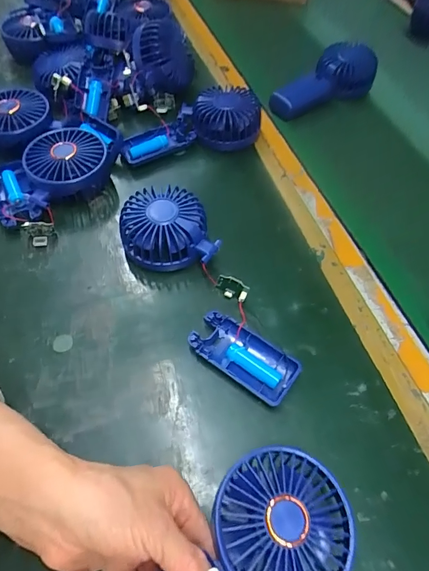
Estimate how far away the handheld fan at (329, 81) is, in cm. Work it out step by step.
Edge pixels: (269, 97), (377, 62)
Actual size ≈ 16.1 cm
Size in pixels = sqrt((377 - 269)^2 + (97 - 62)^2) = 114 px
Focal length ≈ 380 px
Depth = focal length * actual size / size in pixels = 380 * 16.1 / 114 = 53.7 cm
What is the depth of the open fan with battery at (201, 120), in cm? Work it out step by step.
Edge pixels: (124, 140), (260, 119)
Actual size ≈ 16.8 cm
Size in pixels = sqrt((260 - 124)^2 + (140 - 119)^2) = 138 px
Depth = focal length * actual size / size in pixels = 380 * 16.8 / 138 = 46.3 cm
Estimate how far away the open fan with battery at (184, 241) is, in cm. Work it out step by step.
Edge pixels: (139, 191), (272, 407)
Actual size ≈ 23.1 cm
Size in pixels = sqrt((272 - 139)^2 + (407 - 191)^2) = 254 px
Depth = focal length * actual size / size in pixels = 380 * 23.1 / 254 = 34.6 cm
